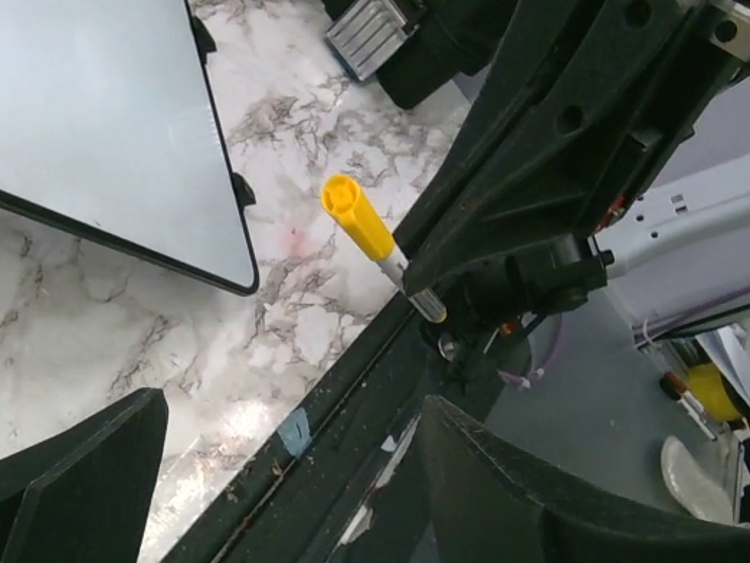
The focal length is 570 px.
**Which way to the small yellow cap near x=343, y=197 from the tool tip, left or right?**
right

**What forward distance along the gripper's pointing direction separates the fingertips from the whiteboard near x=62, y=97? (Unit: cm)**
approximately 18.6 cm

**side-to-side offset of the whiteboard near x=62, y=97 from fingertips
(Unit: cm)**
11.5 cm to the left

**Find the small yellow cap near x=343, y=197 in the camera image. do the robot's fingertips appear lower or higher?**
lower

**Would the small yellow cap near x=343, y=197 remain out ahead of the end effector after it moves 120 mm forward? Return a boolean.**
false

